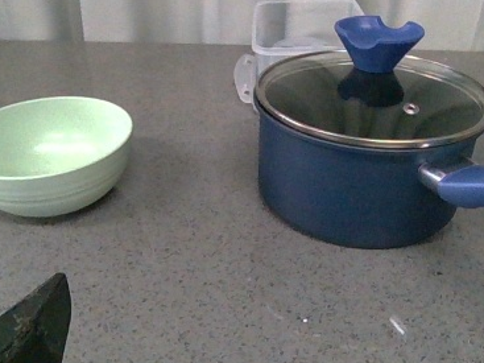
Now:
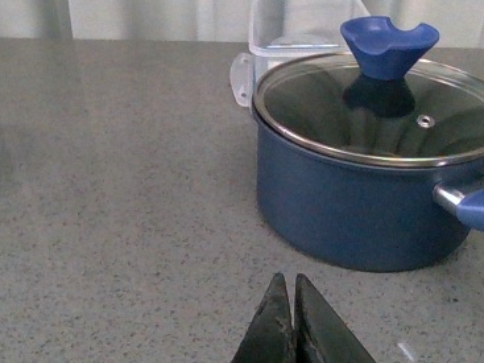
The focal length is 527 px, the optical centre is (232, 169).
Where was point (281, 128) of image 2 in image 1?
[281, 115]
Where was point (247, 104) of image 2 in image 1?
[249, 100]
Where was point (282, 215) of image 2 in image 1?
[282, 197]
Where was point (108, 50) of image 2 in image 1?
[118, 52]
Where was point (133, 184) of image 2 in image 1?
[144, 171]
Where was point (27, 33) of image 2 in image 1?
[40, 36]
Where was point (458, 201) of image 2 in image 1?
[439, 179]
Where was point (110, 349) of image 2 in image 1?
[124, 312]
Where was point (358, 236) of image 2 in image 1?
[350, 214]
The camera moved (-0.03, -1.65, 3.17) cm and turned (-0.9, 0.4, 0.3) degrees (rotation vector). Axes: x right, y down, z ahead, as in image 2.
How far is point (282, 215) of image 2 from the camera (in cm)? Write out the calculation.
Match in image 1: (282, 197)
Lens distortion: small
Without the rotation = (282, 197) rotated by (0.9, -0.4, -0.3) degrees = (278, 188)
Parallax in y = 188 - 215 = -27 px
Pixels from centre = 188 - 169 = 19 px
Depth = (focal length * move down - pixels from centre * move ahead) / parallax = (527 * (-1.65) - 19 * 3.17) / (-27) = (-869.55 - 60.23) / (-27) = -929.78 / (-27) = 34.4 cm
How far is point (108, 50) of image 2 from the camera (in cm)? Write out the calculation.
Match in image 1: (118, 52)
Lens distortion: small
Without the rotation = (118, 52) rotated by (0.9, -0.4, -0.3) degrees = (113, 44)
Parallax in y = 44 - 50 = -6 px, too small to triangulate
Depth by eye: about 71.1 cm
